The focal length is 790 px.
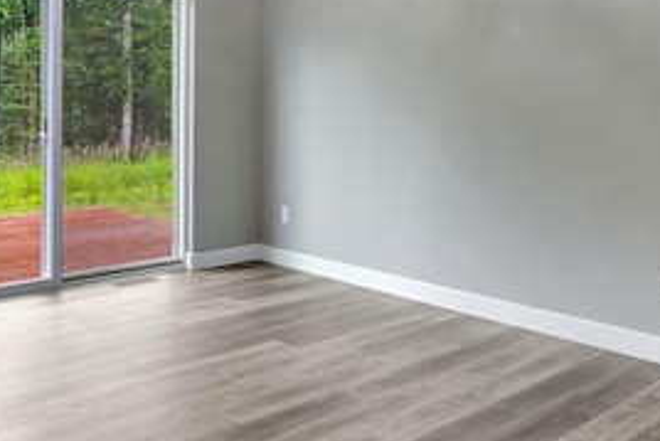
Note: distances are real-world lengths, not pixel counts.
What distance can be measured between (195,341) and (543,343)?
174cm

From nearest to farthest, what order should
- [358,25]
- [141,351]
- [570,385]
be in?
[570,385]
[141,351]
[358,25]

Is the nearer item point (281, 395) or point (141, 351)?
point (281, 395)

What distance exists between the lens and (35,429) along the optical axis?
325 centimetres

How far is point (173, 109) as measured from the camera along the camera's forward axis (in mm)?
5836

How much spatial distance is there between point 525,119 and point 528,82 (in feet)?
0.65

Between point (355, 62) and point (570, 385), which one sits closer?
point (570, 385)

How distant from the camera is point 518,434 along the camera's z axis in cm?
296

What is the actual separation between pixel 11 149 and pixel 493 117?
9.87ft

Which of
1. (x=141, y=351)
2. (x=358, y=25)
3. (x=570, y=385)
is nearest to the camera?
(x=570, y=385)

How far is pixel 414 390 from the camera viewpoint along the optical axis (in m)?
3.43

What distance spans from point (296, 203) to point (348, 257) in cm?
68

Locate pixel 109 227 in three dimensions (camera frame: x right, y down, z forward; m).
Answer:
(-1.44, 0.01, 5.71)

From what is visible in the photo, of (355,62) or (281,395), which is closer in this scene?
(281,395)

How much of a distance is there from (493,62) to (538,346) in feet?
4.98

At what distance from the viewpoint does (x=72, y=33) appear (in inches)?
208

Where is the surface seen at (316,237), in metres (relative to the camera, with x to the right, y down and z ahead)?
(-0.07, 0.10, 5.64)

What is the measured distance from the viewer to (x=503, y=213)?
426cm

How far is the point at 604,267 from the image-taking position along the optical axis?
3.78 meters

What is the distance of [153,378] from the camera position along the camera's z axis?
3.75m

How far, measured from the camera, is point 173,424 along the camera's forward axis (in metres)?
3.22

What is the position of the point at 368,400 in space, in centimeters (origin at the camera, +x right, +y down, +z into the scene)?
(18, 71, 336)

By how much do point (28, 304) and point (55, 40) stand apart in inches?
63.6
